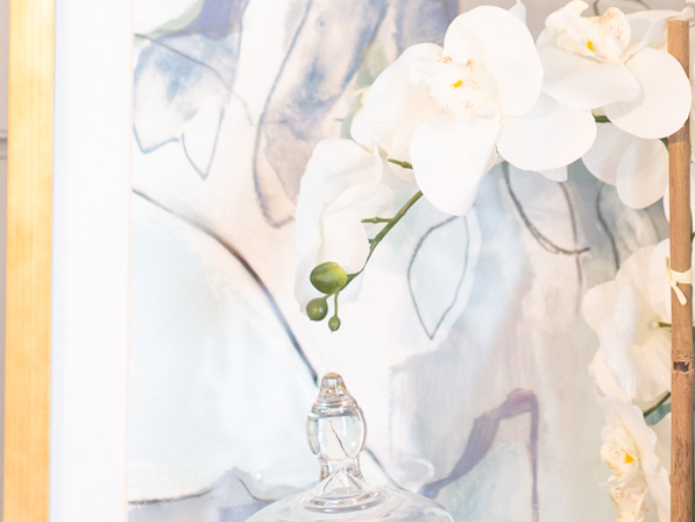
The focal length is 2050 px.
From this vantage point, how far off is the glass jar lid at pixel column 342, row 502 (centimeters)? Answer in JSON.
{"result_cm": 114.6}

